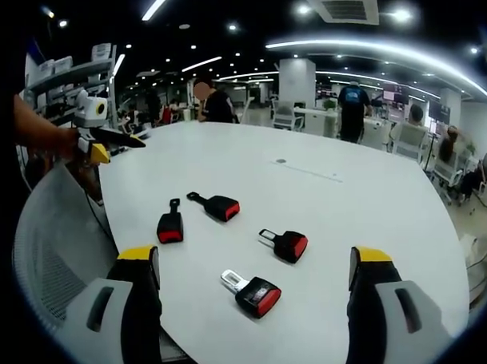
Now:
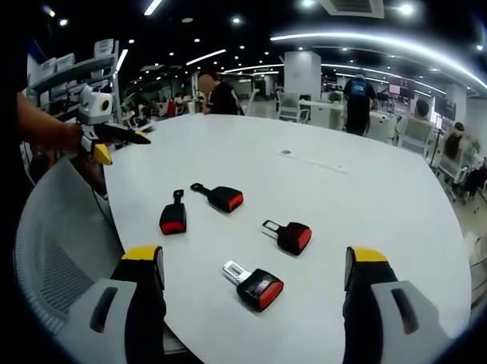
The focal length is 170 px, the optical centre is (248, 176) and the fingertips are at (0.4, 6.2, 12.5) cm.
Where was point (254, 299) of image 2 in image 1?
[253, 306]
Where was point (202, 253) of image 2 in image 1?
[200, 262]
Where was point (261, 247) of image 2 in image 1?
[258, 256]
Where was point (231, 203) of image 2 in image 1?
[228, 212]
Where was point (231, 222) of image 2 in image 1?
[228, 231]
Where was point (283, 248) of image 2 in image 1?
[280, 257]
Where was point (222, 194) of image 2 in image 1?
[219, 203]
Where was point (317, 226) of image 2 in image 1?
[312, 234]
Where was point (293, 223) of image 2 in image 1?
[289, 232]
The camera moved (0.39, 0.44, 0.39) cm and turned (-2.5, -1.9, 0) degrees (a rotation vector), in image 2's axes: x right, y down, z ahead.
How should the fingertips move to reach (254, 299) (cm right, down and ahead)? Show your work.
Match in image 1: (253, 306)
Lens distortion: too large to triangulate
Depth ≈ 16.4 cm
Right of the camera ≈ 0.7 cm
Down from the camera ≈ 14.8 cm
From the fingertips = (right, down, depth) - fingertips = (0.7, 14.8, 16.4) - (0.4, 6.2, 12.5) = (0.3, 8.6, 3.9) cm
Between the fingers? no
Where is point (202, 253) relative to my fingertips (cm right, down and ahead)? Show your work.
Match in image 1: (200, 262)
Lens distortion: too large to triangulate
Depth ≈ 26.0 cm
Right of the camera ≈ -7.8 cm
Down from the camera ≈ 13.1 cm
From the fingertips = (right, down, depth) - fingertips = (-7.8, 13.1, 26.0) - (0.4, 6.2, 12.5) = (-8.2, 6.9, 13.5) cm
Between the fingers? no
